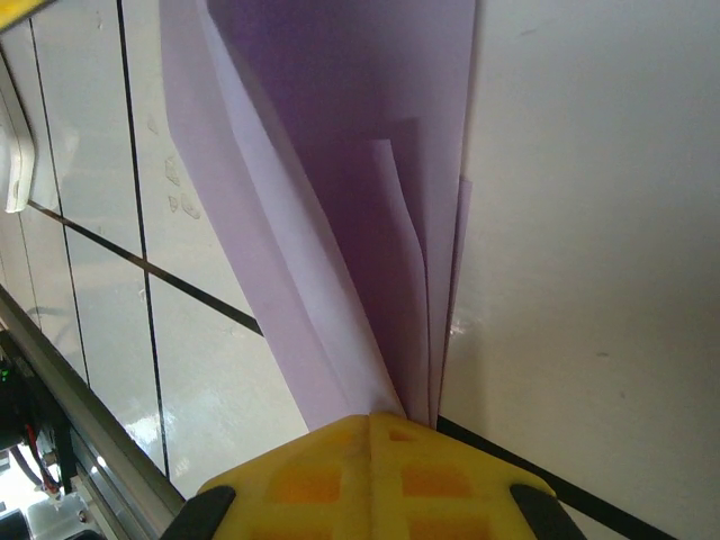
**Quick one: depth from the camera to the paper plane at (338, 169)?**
3.4 in.

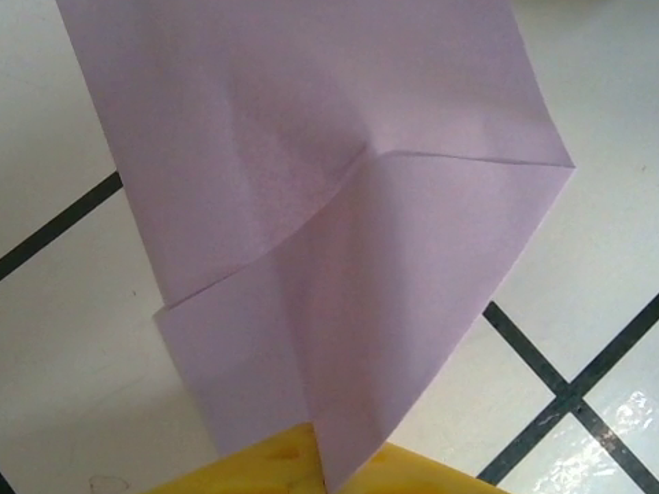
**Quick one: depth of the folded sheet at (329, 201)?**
4.7 in.

